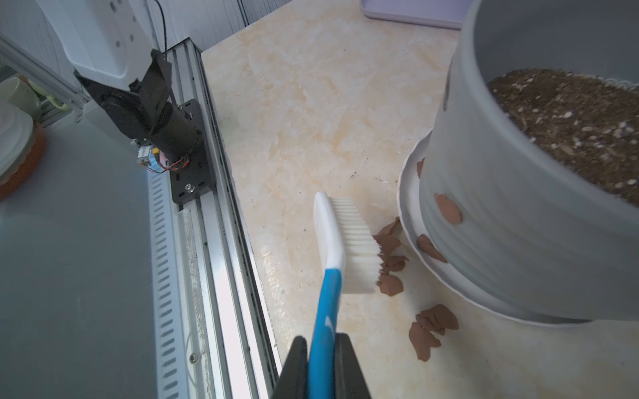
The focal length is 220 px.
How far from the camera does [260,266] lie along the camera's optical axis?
281 millimetres

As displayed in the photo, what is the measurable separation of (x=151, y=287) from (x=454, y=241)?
0.367 meters

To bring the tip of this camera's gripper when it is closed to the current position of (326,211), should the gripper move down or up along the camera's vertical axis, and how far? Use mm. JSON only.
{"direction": "up", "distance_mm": 50}

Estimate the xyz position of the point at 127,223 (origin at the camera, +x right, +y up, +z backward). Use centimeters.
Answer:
(-30.6, -2.0, -36.2)

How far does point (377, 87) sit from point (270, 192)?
0.214 m

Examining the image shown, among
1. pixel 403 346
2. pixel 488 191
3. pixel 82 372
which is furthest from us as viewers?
pixel 82 372

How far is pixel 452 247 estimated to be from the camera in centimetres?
17.2

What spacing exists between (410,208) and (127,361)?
386mm

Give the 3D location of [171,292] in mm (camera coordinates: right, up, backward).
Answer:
(-192, -101, -297)

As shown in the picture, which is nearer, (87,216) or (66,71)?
(87,216)

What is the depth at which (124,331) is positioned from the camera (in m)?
0.294

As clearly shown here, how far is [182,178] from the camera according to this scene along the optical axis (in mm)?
357

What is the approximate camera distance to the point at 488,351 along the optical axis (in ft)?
0.642

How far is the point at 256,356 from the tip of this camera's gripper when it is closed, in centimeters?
18.7

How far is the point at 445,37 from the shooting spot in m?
0.332

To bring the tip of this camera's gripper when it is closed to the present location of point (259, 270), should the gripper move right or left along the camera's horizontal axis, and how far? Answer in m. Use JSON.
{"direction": "left", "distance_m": 0.072}

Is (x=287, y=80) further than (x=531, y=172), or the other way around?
(x=287, y=80)

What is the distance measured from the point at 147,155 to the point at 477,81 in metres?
0.450

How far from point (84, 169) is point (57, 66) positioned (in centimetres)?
23.3

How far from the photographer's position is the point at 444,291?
220mm

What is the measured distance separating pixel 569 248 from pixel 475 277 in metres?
0.090

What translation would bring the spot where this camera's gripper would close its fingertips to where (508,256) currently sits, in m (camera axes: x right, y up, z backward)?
(0.109, 0.026, -0.032)

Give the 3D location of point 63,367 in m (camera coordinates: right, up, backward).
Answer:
(-0.339, -0.196, -0.298)

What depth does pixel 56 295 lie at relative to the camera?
34.7 cm

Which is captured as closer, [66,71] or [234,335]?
[234,335]

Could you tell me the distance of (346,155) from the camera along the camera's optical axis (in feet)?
1.002

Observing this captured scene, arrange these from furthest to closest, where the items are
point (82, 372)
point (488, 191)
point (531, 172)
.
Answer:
point (82, 372), point (488, 191), point (531, 172)
